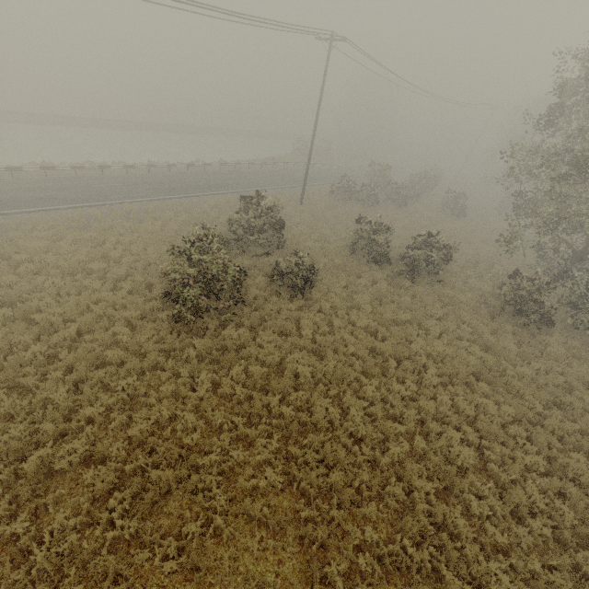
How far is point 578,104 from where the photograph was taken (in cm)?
1440

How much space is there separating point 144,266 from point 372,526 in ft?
45.7

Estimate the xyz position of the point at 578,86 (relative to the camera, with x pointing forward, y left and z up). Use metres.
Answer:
(13.02, -12.56, 9.18)

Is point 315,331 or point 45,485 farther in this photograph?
point 315,331

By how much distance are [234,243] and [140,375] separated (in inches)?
346

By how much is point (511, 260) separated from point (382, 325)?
15.6 m

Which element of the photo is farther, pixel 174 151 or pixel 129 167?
pixel 174 151

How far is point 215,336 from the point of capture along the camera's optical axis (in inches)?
451

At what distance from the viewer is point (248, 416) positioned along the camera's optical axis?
893cm

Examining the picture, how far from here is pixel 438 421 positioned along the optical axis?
31.9ft

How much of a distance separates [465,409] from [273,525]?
7.48m

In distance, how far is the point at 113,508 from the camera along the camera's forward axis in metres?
6.47

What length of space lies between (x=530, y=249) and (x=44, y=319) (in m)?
33.2

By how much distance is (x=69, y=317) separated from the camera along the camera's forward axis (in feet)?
35.8

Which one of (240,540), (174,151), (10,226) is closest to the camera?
(240,540)

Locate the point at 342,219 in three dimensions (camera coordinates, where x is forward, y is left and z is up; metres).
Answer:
(25.23, -4.14, 6.43)

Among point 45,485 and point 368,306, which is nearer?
point 45,485

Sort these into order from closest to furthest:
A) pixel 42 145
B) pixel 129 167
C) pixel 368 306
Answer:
pixel 368 306, pixel 129 167, pixel 42 145

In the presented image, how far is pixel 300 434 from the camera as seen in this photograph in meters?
8.09

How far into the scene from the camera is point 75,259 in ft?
43.6
